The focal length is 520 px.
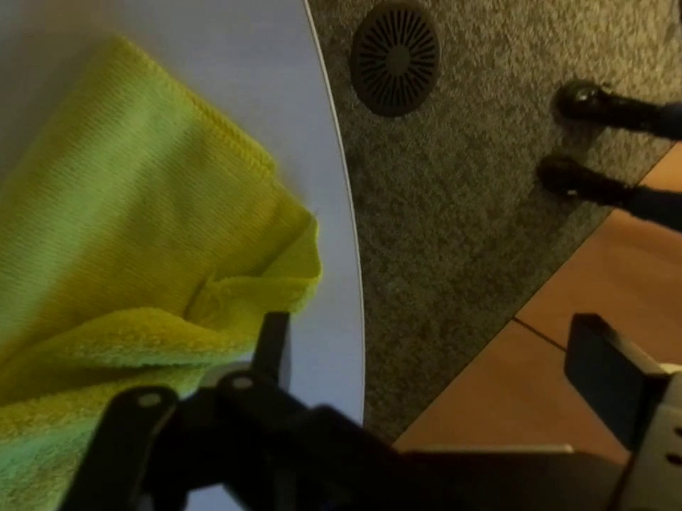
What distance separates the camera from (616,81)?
4.751 feet

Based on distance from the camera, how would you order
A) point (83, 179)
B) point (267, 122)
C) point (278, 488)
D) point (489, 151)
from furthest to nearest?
point (489, 151)
point (267, 122)
point (83, 179)
point (278, 488)

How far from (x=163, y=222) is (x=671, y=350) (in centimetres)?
142.6

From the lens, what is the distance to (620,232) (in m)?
1.592

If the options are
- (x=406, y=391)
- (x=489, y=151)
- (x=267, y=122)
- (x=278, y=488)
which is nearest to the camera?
(x=278, y=488)

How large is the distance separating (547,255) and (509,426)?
52.8 cm

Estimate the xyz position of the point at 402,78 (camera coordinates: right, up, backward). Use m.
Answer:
(0.131, 0.380, -1.120)

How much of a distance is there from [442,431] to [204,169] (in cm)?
142.3

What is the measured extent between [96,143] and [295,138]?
0.087m

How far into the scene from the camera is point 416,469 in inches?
3.16

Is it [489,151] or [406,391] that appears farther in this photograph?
[406,391]

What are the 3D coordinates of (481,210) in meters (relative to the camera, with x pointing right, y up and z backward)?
(0.374, 0.121, -1.399)

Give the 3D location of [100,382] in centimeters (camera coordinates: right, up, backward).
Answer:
(-10.1, -5.3, -21.6)

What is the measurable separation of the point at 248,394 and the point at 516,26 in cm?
131.5

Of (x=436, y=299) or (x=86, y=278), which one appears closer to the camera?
(x=86, y=278)

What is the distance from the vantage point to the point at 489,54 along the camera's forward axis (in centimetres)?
121.3

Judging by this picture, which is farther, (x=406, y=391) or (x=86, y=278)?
(x=406, y=391)

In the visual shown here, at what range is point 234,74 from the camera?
216 millimetres

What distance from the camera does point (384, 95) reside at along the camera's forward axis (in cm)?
112.0

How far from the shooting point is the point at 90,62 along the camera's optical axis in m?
0.188

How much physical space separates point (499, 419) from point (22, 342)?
1.400 metres

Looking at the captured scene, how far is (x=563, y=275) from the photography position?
1609mm

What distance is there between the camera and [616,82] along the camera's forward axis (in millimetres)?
1450
